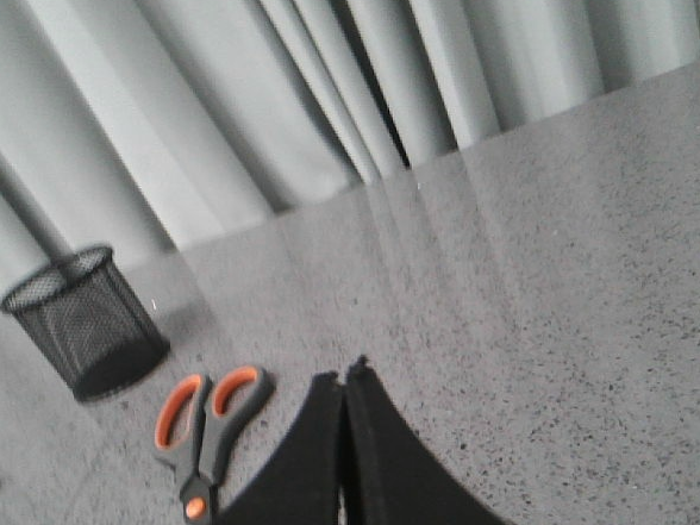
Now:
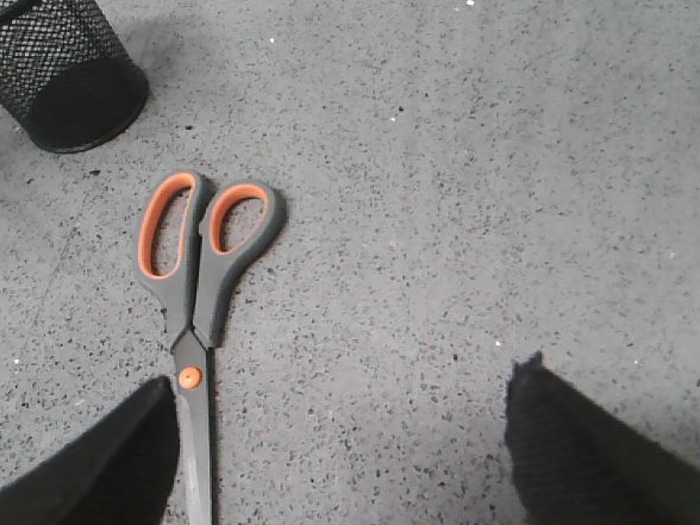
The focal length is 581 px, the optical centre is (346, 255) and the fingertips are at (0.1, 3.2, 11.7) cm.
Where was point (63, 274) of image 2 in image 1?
[93, 477]
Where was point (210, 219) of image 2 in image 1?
[212, 398]
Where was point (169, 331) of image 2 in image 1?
[178, 479]
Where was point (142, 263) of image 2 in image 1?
[158, 442]
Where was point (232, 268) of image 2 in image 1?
[230, 424]
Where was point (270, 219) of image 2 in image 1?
[260, 385]
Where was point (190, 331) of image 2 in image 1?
[196, 476]
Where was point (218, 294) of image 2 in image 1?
[219, 443]
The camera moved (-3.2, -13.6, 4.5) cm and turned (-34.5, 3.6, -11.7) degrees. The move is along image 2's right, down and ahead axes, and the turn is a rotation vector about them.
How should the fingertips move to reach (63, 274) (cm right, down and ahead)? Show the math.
Match in image 1: (93, 477)
Lens distortion: small
Without the rotation = (93, 477) rotated by (34.5, -3.6, 11.7) degrees = (48, 57)
Parallax in y = 57 - 274 = -217 px
Pixels from centre = 57 - 255 = -198 px
Depth = (focal length · move down - pixels from centre · move ahead) / parallax = (581 · (-13.6) - (-198) · 4.5) / (-217) = (-7901.6 - (-891)) / (-217) = -7010.6 / (-217) = 32.3 cm
Right of the camera ≈ -15.5 cm
Down from the camera ≈ 1.0 cm
Offset = (right, down, depth) - fingertips = (-15.5, 1.0, 32.3) - (0.1, 3.2, 11.7) = (-15.6, -2.2, 20.6) cm
Would closing now pinch that exact spot? no
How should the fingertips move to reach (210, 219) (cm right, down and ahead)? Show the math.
Match in image 1: (212, 398)
Lens distortion: small
Without the rotation = (212, 398) rotated by (34.5, -3.6, 11.7) degrees = (174, 0)
Parallax in y = 0 - 219 = -219 px
Pixels from centre = 0 - 255 = -255 px
Depth = (focal length · move down - pixels from centre · move ahead) / parallax = (581 · (-13.6) - (-255) · 4.5) / (-219) = (-7901.6 - (-1147.5)) / (-219) = -6754.1 / (-219) = 30.8 cm
Right of the camera = (x - centre x) · depth / focal length = (210 - 346) · 30.8 / 581 = -7.2 cm
Down from the camera = (y - centre y) · depth / focal length = (219 - 255) · 30.8 / 581 = -1.9 cm
Offset = (right, down, depth) - fingertips = (-7.2, -1.9, 30.8) - (0.1, 3.2, 11.7) = (-7.3, -5.1, 19.1) cm
Would closing now pinch that exact spot? no
